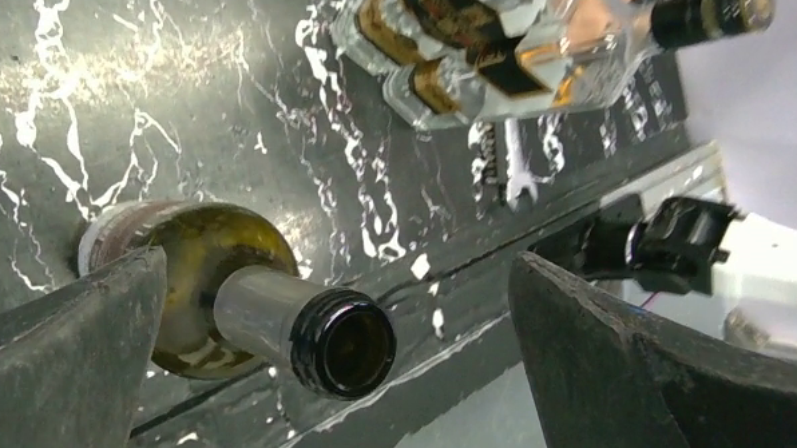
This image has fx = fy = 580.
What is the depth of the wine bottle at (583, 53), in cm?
37.7
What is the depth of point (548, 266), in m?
0.127
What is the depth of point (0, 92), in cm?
35.7
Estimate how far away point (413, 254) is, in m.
0.525
